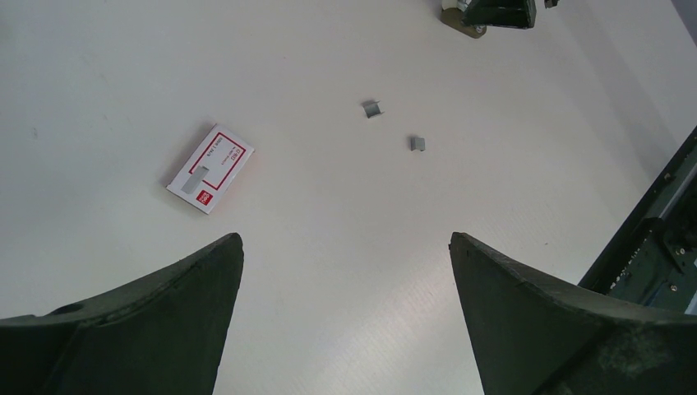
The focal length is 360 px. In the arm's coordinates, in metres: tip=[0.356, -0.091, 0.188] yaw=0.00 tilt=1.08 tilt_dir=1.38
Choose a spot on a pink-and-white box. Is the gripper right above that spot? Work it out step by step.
Pink-and-white box: pixel (201, 181)
Going straight down, the gripper lands at: (283, 251)
Gap right in the picture ≈ -0.069 m
Gap up in the picture ≈ 0.056 m
Picture right, in the arm's axes = (cos(yaw), sin(yaw)) = (cos(0.00), sin(0.00)) = (1.000, 0.000)
Picture up, in the arm's axes = (-sin(yaw), cos(yaw)) = (0.000, 1.000)
Move = gap right × picture right + gap up × picture up = -0.069 × (1.000, 0.000) + 0.056 × (0.000, 1.000) = (-0.069, 0.056) m
New position = tip + move = (0.356, -0.091) + (-0.069, 0.056) = (0.287, -0.035) m
Distance to move = √((-0.069)² + 0.056²) = 0.089 m
Lined up (within 0.02 m)? 0.089 ≥ 0.02, so no
